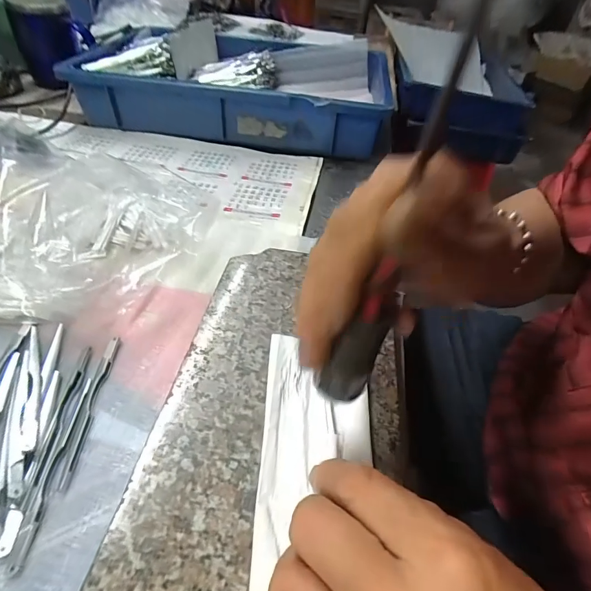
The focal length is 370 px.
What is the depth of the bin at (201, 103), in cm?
58.3
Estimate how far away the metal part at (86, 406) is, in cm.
23.5
